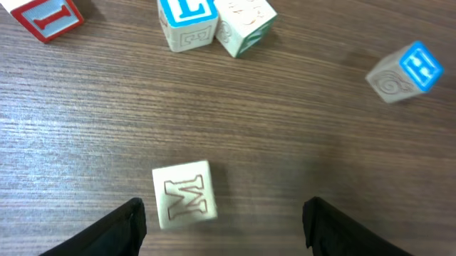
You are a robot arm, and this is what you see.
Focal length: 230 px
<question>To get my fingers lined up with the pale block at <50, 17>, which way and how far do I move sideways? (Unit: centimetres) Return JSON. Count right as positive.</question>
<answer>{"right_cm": -10.4}</answer>
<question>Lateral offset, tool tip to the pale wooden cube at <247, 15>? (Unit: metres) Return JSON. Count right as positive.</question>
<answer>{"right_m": 0.013}</answer>
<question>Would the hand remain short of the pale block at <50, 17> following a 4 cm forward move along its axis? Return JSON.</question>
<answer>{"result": true}</answer>
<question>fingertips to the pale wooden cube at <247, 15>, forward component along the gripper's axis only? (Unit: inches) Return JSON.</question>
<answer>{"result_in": 3.6}</answer>
